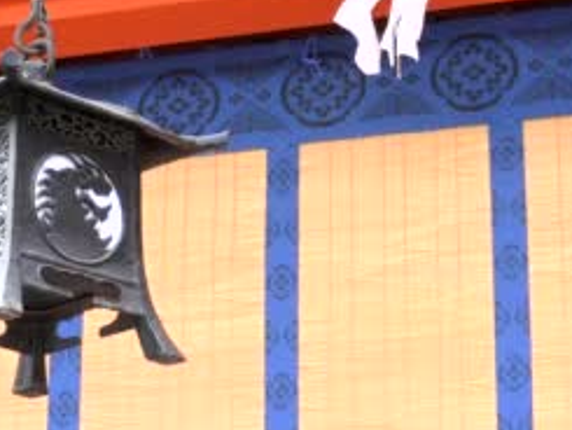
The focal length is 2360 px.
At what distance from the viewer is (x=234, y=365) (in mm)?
4778

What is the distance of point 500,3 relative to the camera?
486 cm

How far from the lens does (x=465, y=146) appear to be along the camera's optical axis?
15.6 ft

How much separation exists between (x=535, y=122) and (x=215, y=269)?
0.72 metres

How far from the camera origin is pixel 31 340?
3.50 metres

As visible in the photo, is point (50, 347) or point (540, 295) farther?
point (540, 295)

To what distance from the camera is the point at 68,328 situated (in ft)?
16.2

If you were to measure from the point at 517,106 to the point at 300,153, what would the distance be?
46 centimetres

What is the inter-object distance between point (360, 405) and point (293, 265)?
0.33 meters

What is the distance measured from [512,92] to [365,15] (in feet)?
1.30

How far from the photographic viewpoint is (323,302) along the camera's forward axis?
476 centimetres

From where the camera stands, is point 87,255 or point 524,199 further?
point 524,199

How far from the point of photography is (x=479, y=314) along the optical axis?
4.65 meters

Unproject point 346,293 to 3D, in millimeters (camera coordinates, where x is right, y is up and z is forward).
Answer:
(122, -157, 4747)

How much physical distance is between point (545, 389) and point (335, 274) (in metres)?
0.50

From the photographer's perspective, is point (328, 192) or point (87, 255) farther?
point (328, 192)

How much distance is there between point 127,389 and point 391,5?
37.4 inches

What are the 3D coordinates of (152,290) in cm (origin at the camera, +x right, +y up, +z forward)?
(-28, -16, 489)

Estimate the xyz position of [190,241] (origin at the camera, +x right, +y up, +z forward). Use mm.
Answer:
(-199, -56, 4901)

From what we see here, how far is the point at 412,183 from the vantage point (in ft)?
15.7

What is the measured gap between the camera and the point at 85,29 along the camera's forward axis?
4.97 meters
